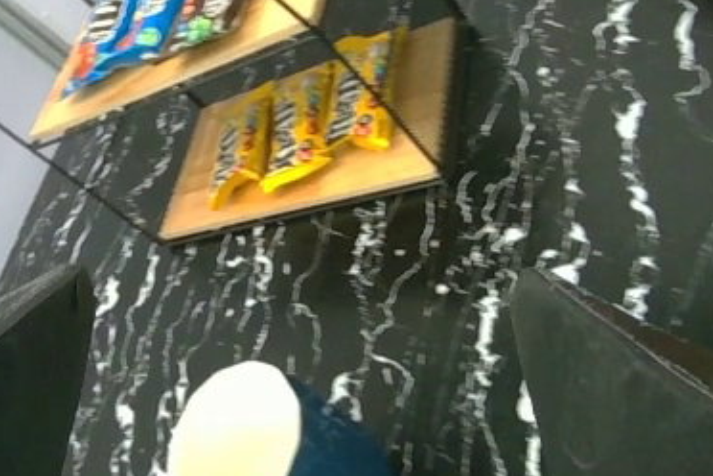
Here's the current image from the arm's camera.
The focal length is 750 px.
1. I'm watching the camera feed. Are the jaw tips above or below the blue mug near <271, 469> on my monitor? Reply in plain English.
The jaw tips appear above the blue mug near <271, 469> in the photo.
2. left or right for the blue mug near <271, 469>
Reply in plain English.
Relative to the gripper, the blue mug near <271, 469> is on the left.
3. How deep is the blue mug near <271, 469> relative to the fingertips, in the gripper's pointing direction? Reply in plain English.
Counting only the direction the gripper points, the blue mug near <271, 469> is ahead of the jaw tips by 4.2 centimetres.
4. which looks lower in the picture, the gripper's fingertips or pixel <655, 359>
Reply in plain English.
In the picture, pixel <655, 359> appears lower than the gripper's fingertips.
